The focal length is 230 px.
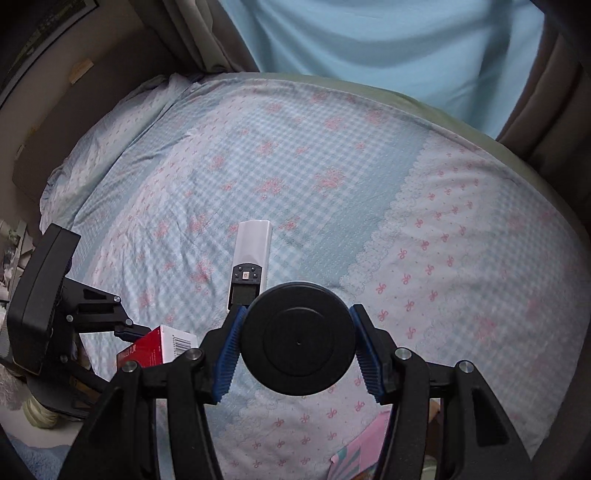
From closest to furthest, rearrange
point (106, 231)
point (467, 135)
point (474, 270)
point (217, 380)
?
point (217, 380) < point (474, 270) < point (467, 135) < point (106, 231)

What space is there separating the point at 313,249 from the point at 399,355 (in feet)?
0.89

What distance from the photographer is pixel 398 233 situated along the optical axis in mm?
315

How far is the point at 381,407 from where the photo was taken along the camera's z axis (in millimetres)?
233

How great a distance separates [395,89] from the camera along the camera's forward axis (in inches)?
22.98

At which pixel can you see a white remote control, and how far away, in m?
(251, 262), 0.336 m

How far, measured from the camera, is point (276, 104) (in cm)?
49.4

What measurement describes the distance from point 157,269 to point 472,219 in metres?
0.58

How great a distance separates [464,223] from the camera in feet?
0.95

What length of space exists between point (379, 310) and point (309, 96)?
512 millimetres

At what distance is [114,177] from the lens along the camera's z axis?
1.901ft

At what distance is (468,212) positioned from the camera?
0.966 ft

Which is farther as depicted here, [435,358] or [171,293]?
[171,293]

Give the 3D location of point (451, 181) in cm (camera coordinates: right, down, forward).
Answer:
(27.7, -12.7, 32.0)

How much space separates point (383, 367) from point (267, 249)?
11.48 inches

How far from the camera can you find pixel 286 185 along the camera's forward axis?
389 mm

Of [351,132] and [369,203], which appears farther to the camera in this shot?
[351,132]

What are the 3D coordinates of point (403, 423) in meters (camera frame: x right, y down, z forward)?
(0.028, 0.045, 0.042)
